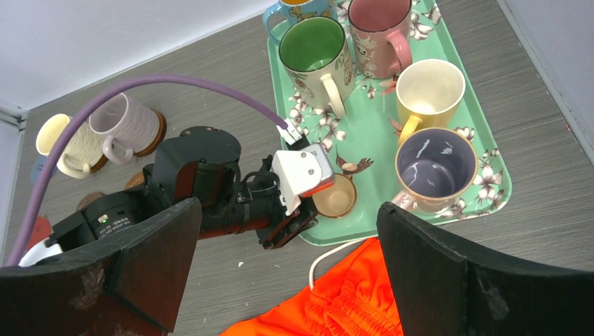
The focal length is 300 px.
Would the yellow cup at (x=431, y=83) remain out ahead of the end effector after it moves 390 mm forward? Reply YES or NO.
NO

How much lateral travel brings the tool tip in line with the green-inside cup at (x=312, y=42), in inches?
It comes to 1.4 in right.

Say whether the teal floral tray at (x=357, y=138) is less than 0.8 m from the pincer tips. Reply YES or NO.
YES

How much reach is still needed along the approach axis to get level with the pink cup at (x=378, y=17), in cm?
Estimated 36.8 cm.

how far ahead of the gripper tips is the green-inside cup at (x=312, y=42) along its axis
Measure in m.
About 0.395 m along the axis.

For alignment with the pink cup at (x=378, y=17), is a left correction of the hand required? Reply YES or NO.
NO

